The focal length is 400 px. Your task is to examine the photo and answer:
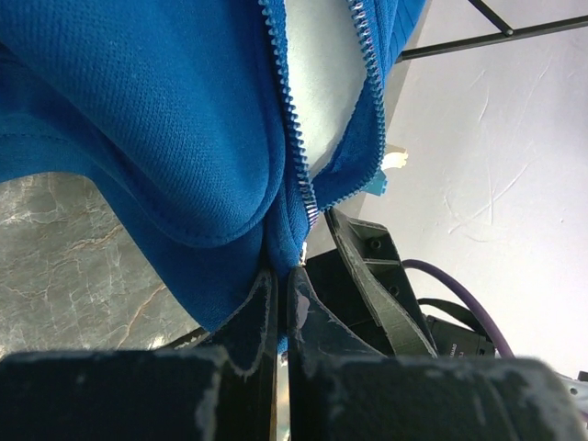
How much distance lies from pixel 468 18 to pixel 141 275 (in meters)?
0.831

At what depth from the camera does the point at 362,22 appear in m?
0.113

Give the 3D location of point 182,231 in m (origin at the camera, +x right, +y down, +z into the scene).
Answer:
(-0.032, 0.003, 0.112)

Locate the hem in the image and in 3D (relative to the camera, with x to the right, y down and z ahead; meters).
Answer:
[260,234], at (-0.011, 0.005, 0.128)

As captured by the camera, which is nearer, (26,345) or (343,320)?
(26,345)

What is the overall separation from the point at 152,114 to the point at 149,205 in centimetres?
3.4

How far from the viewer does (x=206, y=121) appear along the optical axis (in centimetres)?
9.3

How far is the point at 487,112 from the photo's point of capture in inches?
30.88

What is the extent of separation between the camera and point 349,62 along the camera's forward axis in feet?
0.393

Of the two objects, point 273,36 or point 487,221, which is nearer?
point 273,36

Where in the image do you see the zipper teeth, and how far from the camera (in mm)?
(289,129), 113 mm

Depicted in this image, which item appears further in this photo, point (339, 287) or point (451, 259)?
point (451, 259)

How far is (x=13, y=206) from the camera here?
0.134 metres

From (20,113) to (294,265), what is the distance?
3.67 inches

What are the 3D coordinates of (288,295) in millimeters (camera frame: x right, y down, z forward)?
(-2, 21, 112)

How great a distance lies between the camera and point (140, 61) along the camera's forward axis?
0.077m

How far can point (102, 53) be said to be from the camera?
7.3 centimetres

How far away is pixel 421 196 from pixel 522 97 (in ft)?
0.864

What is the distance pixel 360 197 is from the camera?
0.786 meters
